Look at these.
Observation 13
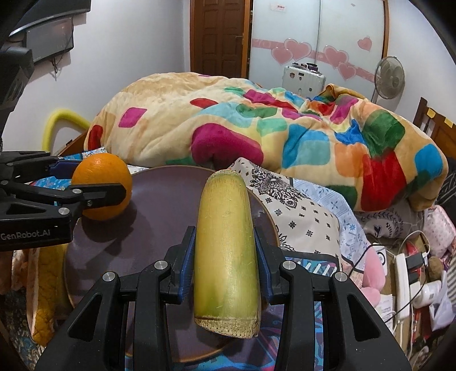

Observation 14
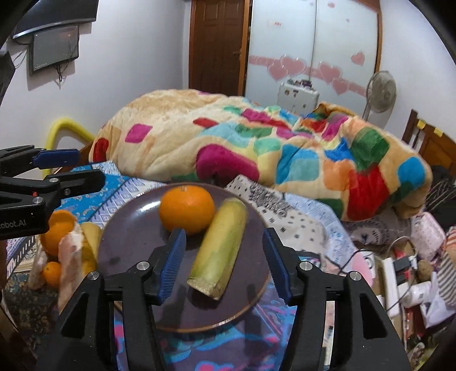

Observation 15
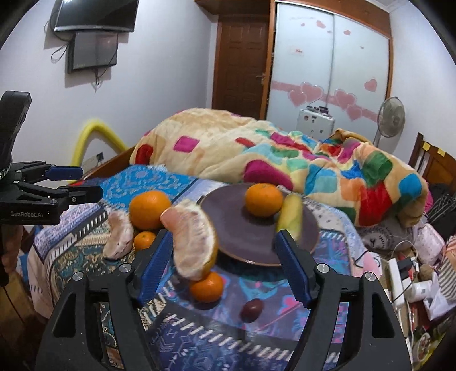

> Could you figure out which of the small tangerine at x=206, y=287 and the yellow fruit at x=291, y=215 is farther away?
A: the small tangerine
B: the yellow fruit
B
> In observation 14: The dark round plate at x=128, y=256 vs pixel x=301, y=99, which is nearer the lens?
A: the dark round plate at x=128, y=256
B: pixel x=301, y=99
A
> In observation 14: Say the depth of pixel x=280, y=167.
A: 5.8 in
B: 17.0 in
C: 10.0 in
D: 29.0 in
B
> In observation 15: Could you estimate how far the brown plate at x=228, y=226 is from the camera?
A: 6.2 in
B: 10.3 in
B
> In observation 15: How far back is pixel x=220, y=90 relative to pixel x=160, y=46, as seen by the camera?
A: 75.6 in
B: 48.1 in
B
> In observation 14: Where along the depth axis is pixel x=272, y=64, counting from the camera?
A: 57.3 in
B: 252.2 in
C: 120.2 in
A
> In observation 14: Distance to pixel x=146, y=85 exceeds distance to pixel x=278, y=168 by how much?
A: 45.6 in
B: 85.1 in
A
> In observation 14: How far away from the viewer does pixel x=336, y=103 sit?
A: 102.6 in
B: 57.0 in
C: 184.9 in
B
